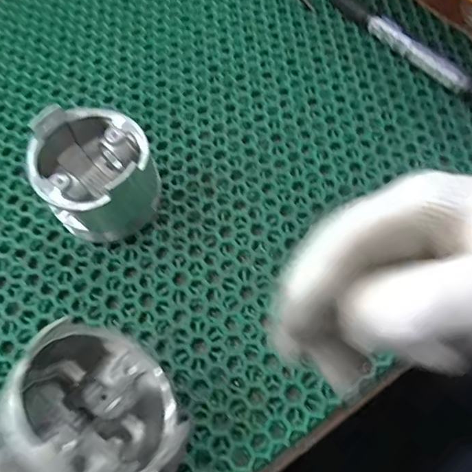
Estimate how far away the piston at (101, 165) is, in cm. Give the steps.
Opposite edges: (93, 108), (93, 243)
Actual span: about 8.5 cm
Apparent span = 243 - 108 = 135 px
Focal length: about 480 px
Depth = focal length * actual span / apparent span = 480 * 8.5 / 135 = 30.2 cm
